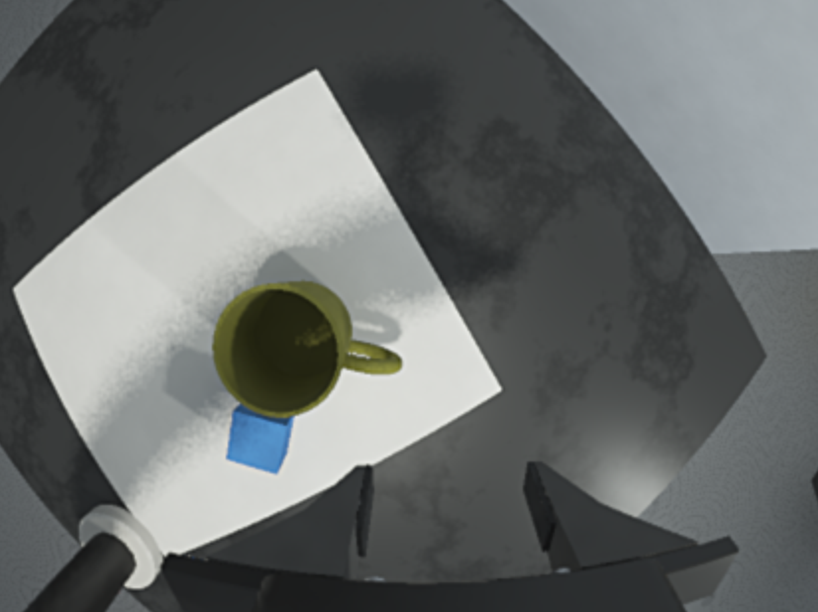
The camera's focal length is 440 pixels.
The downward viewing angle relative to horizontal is 84°.
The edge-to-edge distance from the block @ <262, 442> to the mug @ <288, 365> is 2.5 cm.
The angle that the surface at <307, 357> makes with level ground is 0°.
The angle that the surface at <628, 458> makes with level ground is 0°.
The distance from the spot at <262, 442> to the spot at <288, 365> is 6.3 cm.
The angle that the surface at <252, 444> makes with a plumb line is 90°.
